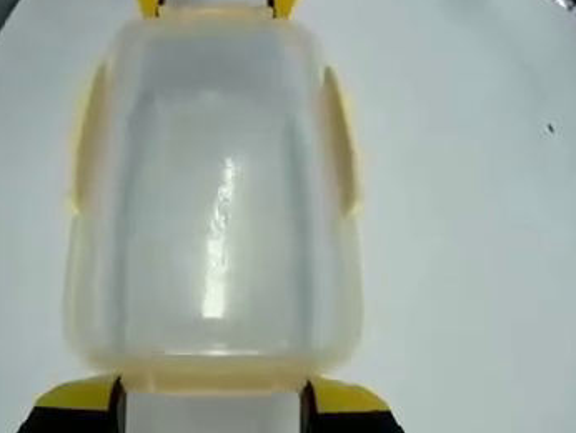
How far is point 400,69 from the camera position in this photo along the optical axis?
280mm

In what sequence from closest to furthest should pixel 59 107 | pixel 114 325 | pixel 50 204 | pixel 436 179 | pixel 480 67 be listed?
1. pixel 114 325
2. pixel 50 204
3. pixel 59 107
4. pixel 436 179
5. pixel 480 67

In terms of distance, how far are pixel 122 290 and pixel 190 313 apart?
3.7 cm

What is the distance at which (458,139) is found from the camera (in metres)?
0.266

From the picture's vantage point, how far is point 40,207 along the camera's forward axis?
0.581ft

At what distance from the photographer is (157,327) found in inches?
5.95

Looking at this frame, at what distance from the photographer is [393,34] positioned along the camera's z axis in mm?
299

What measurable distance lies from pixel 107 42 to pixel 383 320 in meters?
0.283

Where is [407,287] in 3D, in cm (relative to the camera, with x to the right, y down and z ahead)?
(7.6, 4.3, 21.1)

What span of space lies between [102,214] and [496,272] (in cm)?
27.0

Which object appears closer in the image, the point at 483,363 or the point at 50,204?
the point at 50,204

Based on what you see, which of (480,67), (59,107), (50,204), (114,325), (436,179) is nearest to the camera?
(114,325)

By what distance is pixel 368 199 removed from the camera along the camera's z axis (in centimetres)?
22.5

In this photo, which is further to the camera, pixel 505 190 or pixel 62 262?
pixel 505 190

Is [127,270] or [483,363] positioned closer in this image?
[127,270]

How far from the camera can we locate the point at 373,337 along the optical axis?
0.641 ft

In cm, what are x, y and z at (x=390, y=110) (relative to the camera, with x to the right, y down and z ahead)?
(8.2, -8.0, 25.8)

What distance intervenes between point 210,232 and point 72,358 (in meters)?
0.105

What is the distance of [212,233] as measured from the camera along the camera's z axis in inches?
6.86

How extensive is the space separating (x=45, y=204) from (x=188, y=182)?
94 mm

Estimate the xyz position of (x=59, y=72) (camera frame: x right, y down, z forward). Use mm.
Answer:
(-169, -115, 213)

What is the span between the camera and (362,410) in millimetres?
86

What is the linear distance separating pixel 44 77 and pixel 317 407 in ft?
0.917
